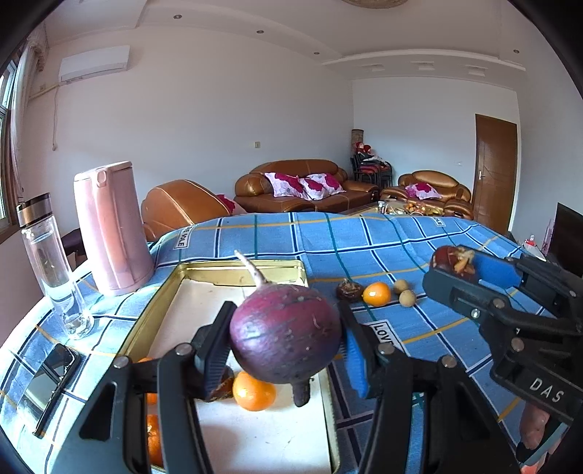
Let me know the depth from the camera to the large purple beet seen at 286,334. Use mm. I'd estimate 80 mm.
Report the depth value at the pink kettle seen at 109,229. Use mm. Around 244 mm.
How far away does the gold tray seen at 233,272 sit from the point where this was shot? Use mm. The camera is 337 mm from the gold tray seen at 233,272.
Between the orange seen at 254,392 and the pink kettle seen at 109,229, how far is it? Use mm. Just about 284 mm.
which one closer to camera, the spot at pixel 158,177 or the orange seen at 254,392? The orange seen at 254,392 is nearer.
